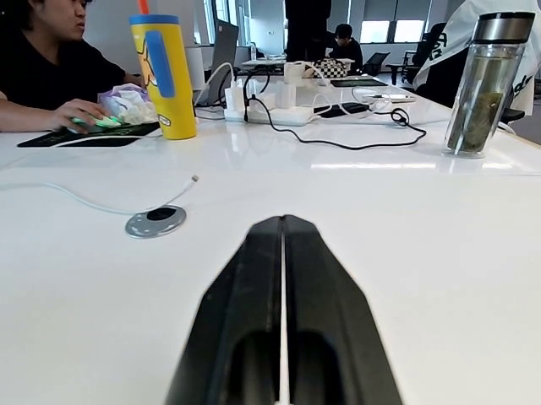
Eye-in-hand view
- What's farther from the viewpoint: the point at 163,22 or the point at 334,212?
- The point at 163,22
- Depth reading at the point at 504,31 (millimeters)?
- 309 millimetres
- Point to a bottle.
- 481,84
